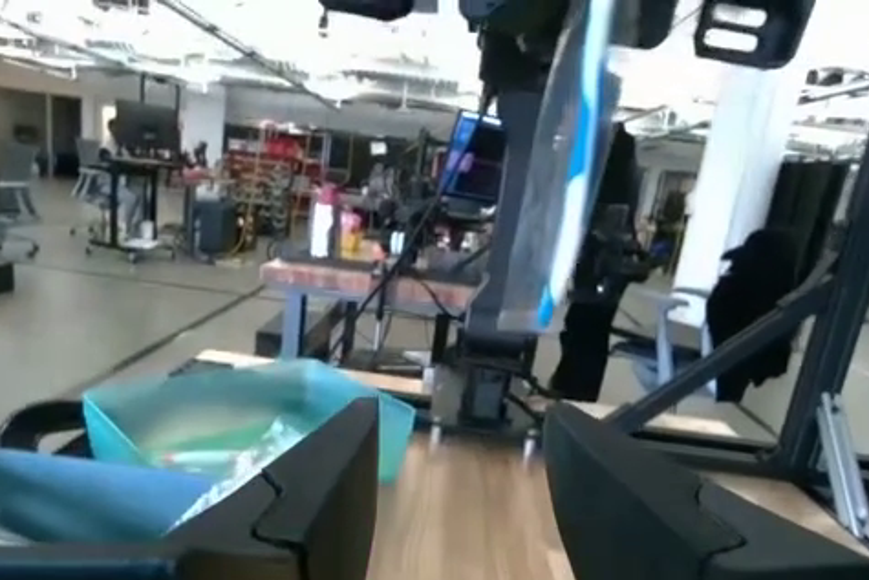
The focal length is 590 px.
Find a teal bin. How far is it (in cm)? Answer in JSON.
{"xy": [213, 421], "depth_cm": 62.9}
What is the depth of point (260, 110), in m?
5.357
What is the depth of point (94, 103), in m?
5.385
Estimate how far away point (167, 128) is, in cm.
537.8
